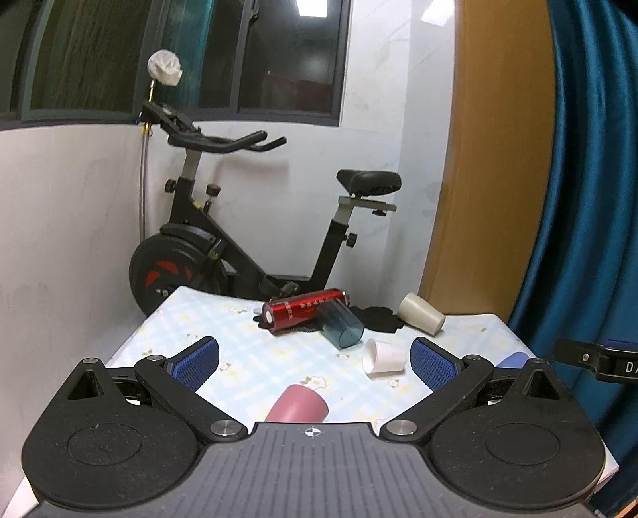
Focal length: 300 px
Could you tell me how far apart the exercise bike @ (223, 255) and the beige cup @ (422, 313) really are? About 73.0 cm.
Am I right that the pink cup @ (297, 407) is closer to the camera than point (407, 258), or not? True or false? True.
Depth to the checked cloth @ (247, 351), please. About 53.6 cm.
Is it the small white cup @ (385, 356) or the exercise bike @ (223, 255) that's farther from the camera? The exercise bike.
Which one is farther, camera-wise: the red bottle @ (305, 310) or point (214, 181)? Point (214, 181).
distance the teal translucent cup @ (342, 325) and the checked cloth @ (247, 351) About 18.5 cm.
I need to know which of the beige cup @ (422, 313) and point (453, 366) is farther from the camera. The beige cup @ (422, 313).
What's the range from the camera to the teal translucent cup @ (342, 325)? About 56.3 cm.
